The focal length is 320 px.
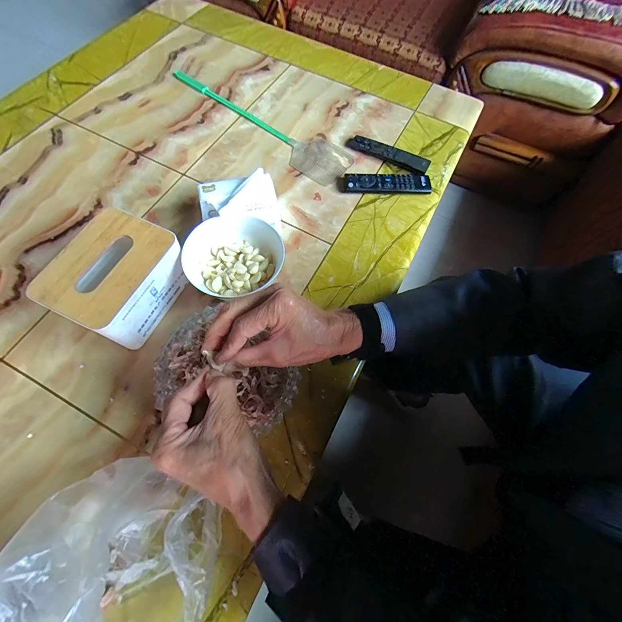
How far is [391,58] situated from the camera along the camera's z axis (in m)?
1.015

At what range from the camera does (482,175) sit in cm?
119.4

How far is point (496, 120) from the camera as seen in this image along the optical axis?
1030mm

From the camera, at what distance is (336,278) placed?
20.38 inches

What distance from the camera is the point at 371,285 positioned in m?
0.521

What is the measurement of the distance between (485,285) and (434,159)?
41.8cm

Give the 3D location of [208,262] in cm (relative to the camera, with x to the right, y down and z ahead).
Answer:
(-15.5, -7.4, 47.8)

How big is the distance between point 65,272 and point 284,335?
0.305 meters

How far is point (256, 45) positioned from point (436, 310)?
2.921 ft

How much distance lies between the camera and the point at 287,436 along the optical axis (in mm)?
415

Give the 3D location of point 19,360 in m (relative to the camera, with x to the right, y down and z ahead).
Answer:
(-0.406, 0.069, 0.439)

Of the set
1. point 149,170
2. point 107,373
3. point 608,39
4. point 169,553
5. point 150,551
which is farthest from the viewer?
point 608,39

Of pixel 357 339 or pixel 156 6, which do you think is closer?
pixel 357 339

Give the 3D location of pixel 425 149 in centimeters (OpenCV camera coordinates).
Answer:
(24.2, -34.3, 66.7)

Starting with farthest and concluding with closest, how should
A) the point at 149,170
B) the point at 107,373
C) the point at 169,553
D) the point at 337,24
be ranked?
1. the point at 337,24
2. the point at 149,170
3. the point at 107,373
4. the point at 169,553

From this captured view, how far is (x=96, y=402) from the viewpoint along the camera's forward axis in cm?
42.0

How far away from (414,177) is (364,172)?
0.095m

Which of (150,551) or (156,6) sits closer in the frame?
(150,551)

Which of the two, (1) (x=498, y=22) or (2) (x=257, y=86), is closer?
(2) (x=257, y=86)

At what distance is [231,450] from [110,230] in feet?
1.129

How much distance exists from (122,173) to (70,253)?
10.50 inches

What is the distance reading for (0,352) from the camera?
0.443 m

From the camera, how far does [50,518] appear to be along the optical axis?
1.040 ft
